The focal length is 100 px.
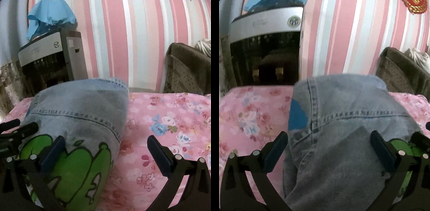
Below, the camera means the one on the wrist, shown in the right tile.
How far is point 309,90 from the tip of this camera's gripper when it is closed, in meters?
0.063

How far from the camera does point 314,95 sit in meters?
0.142

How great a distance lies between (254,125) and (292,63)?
0.331 m

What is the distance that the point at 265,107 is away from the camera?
20.9cm

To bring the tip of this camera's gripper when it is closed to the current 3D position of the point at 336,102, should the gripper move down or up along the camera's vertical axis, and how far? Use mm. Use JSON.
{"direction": "up", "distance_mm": 37}

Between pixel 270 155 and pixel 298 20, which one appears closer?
pixel 270 155

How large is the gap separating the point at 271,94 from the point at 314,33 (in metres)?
0.553

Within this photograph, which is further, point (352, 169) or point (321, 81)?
point (321, 81)

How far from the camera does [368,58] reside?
2.323 ft

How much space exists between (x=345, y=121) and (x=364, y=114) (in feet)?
0.093

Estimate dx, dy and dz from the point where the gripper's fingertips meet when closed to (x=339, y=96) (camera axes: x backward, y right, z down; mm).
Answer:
(-9, 17, -46)

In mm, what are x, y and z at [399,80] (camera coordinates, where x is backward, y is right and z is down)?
(-551, 535, -181)

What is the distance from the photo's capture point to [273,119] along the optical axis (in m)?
0.189

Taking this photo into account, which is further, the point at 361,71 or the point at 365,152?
the point at 361,71

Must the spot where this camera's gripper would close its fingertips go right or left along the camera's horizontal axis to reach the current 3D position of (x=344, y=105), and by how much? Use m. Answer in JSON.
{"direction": "right", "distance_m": 0.021}

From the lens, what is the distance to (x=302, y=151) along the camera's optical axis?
10.2 centimetres

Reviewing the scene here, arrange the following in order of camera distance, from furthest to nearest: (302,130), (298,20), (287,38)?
(287,38) > (298,20) > (302,130)

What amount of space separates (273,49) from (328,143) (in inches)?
16.26

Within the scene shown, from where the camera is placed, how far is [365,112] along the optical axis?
4.80 inches

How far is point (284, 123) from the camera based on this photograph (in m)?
0.186

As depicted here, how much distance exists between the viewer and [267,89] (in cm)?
26.6

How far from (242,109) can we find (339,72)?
728 millimetres

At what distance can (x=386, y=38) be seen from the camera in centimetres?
58.4

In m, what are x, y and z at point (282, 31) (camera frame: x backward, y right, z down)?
(-0.279, -0.161, -0.278)

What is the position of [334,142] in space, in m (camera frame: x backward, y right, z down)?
(-0.099, 0.010, 0.038)

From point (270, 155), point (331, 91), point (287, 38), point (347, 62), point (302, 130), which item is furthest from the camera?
point (347, 62)

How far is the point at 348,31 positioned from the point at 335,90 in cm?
67.0
